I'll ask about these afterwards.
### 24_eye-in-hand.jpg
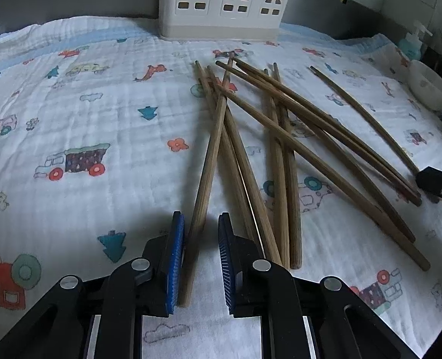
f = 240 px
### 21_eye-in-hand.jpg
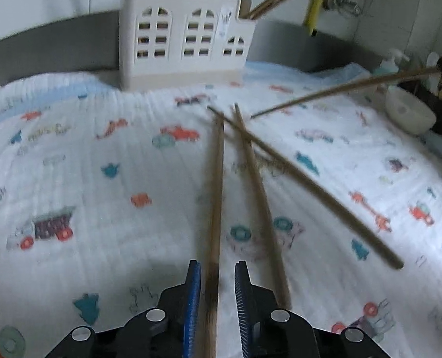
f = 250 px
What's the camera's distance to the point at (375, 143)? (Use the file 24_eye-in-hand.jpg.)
8.1 inches.
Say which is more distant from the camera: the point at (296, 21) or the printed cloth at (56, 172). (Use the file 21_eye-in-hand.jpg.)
The point at (296, 21).
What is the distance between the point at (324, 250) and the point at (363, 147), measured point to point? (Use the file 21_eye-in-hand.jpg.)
7.8 inches.
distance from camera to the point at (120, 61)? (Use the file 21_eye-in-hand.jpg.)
11.3 inches.
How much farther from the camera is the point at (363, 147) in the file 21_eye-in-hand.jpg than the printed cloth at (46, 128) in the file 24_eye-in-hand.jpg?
5.2 inches.
